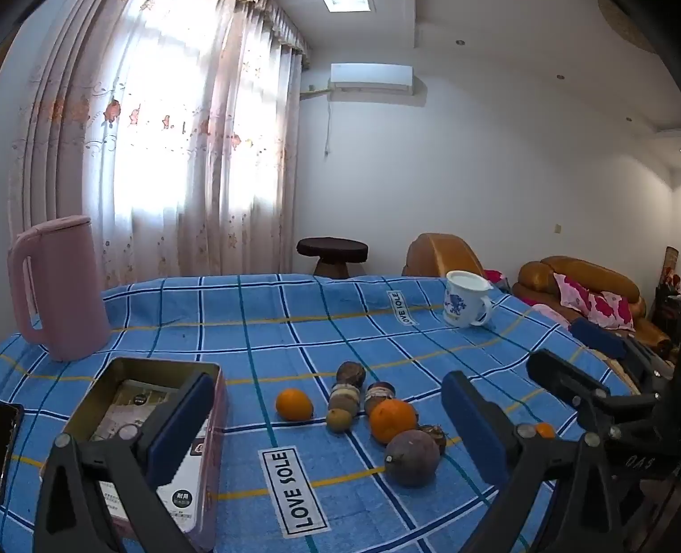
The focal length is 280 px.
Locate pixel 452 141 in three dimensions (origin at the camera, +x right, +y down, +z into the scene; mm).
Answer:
(1084, -1313, 2252)

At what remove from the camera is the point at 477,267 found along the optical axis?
1365 millimetres

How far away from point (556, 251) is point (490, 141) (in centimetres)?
134.7

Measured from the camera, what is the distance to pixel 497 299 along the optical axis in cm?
56.6

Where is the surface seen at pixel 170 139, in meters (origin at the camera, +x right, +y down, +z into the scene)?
(-0.812, -0.689, 1.024)

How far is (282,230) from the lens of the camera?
247.3 cm

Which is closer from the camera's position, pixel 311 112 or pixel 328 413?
pixel 328 413

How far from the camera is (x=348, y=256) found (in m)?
2.205

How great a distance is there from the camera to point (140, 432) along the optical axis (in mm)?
56

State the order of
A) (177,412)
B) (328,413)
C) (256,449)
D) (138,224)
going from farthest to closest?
(138,224), (328,413), (256,449), (177,412)

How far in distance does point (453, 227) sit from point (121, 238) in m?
2.582

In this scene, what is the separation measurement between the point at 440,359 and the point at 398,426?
0.199m

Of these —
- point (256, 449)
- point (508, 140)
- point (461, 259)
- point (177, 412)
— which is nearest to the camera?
point (177, 412)

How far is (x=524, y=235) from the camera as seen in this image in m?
2.322

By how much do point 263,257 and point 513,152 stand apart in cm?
262.3

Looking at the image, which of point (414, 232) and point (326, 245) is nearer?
point (326, 245)

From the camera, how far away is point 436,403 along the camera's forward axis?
29.9cm

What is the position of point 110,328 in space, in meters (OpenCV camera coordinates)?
(-0.403, 0.084, 0.346)

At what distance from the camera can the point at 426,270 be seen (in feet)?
5.323

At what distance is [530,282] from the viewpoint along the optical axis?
83.95 inches

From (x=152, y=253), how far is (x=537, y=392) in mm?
1432

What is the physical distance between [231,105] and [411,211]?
182.2 cm

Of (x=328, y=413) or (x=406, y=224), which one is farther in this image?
(x=406, y=224)
